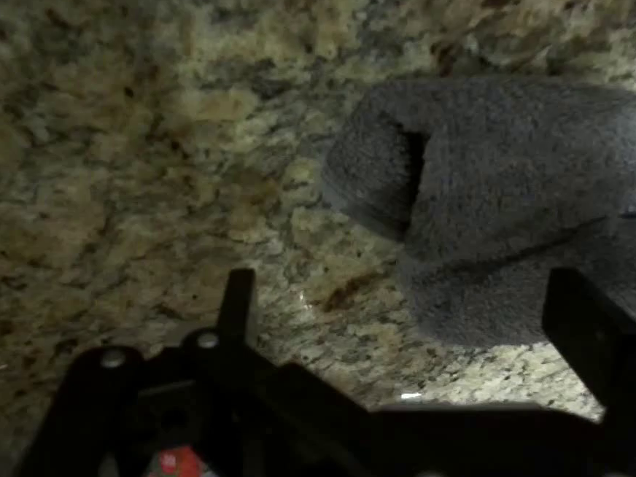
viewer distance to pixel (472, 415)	9.5 cm
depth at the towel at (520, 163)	18.3 cm
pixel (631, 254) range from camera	18.7 cm
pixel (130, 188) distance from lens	18.8 cm
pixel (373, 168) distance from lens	18.1 cm
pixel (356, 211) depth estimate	19.6 cm
